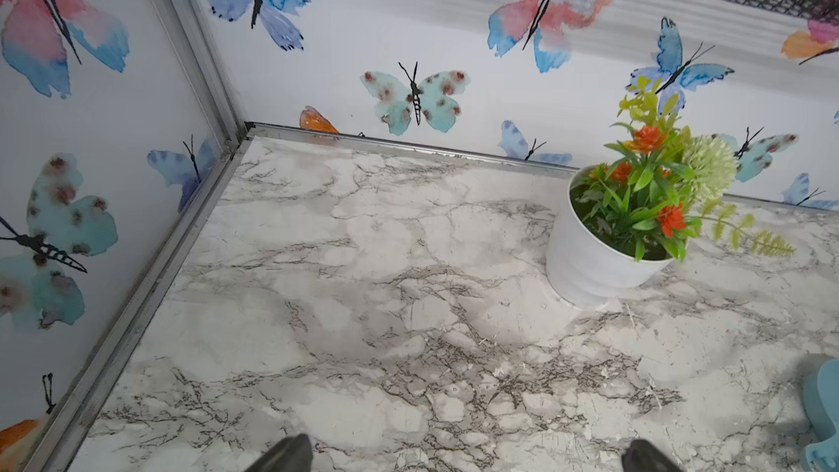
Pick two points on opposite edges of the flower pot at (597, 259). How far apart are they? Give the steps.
Actual span: about 10.4 cm
Opposite edges: (559, 212), (628, 291)
Span in pixels = sqrt((628 - 559)^2 + (291 - 212)^2) = 105 px
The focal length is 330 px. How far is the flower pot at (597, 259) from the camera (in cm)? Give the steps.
Distance = focal length * actual span / span in pixels = 330 * 10.4 / 105 = 32.7 cm
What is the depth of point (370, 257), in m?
0.395
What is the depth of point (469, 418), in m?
0.314
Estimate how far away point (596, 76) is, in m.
0.456
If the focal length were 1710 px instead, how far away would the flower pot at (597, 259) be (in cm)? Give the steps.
Distance = focal length * actual span / span in pixels = 1710 * 10.4 / 105 = 169.4 cm
